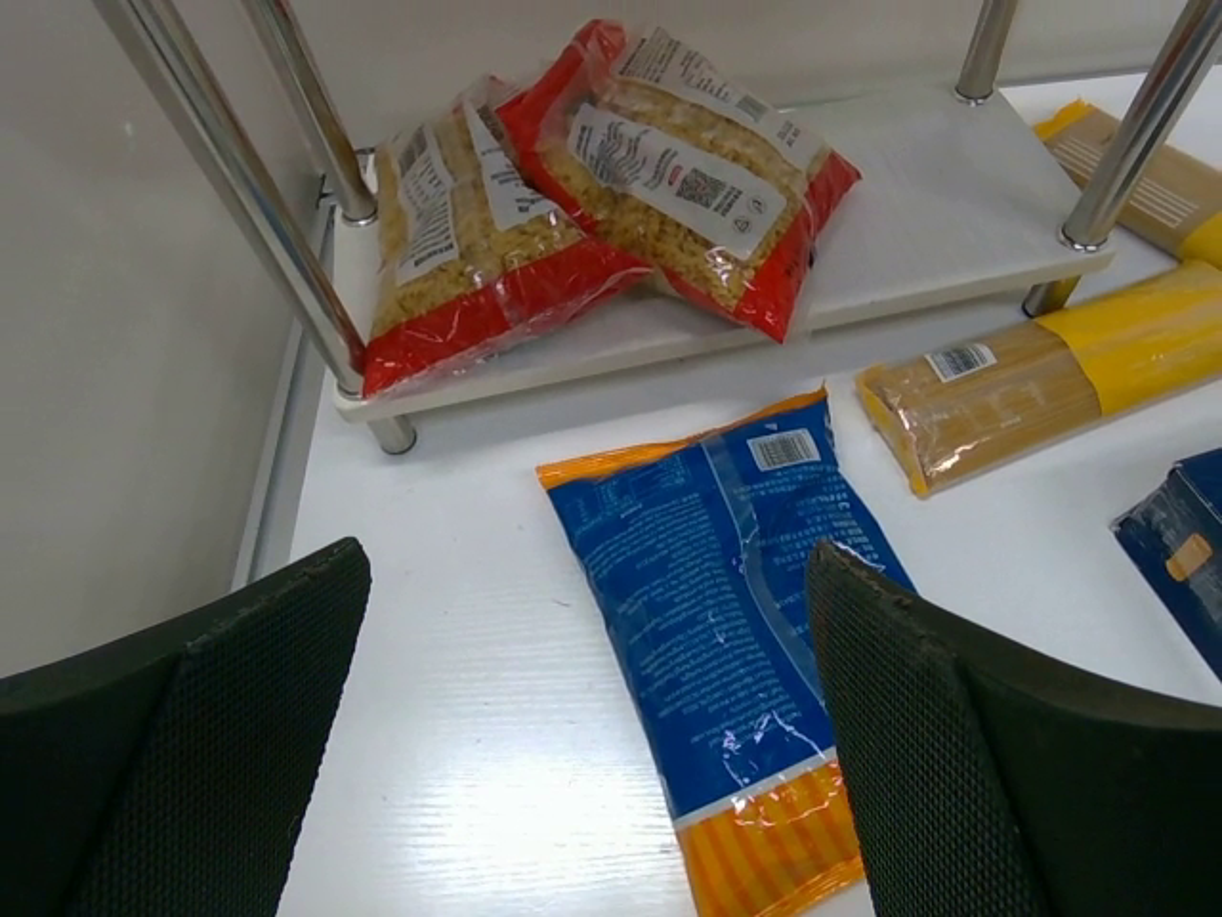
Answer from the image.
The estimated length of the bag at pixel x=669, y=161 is 18.2 cm.
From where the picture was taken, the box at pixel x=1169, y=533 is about 39.5 cm away.
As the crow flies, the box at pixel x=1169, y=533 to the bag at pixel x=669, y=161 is 33.8 cm.
